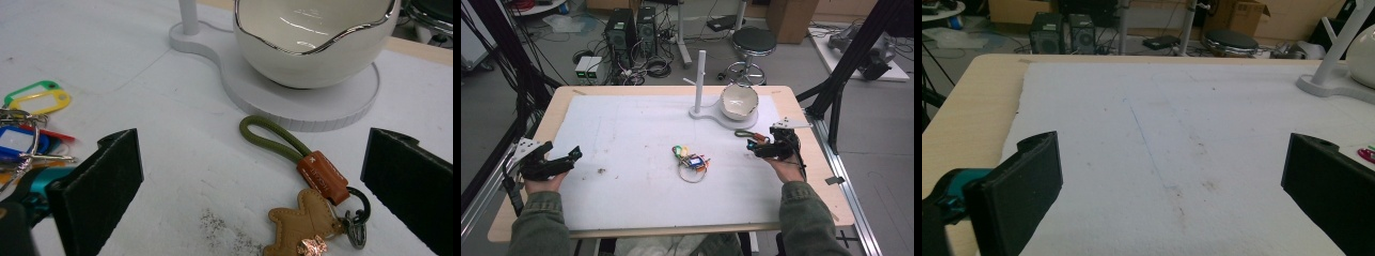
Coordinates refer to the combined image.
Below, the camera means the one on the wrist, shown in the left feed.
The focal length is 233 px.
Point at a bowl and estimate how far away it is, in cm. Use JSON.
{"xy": [314, 36], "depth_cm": 25.4}
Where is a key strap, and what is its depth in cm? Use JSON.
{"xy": [323, 177], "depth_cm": 17.0}
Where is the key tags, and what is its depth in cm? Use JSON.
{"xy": [32, 125], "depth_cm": 19.6}
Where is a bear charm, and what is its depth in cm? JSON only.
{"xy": [301, 224], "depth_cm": 15.3}
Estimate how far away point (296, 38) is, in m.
0.258
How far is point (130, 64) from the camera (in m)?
0.280
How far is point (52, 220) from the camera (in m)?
0.165
